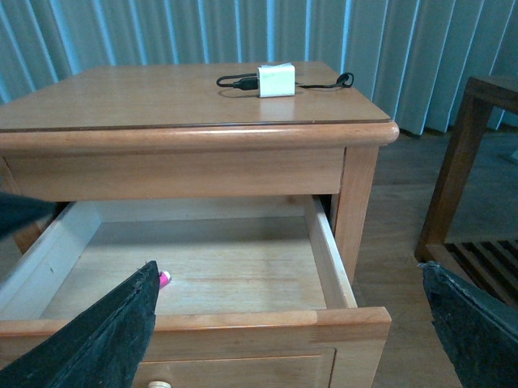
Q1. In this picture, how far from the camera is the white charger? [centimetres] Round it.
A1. Roughly 42 cm from the viewpoint.

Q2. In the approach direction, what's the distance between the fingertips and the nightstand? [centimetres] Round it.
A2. Still 26 cm.

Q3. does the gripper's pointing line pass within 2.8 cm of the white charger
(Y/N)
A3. Y

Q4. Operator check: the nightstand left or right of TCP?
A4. Right!

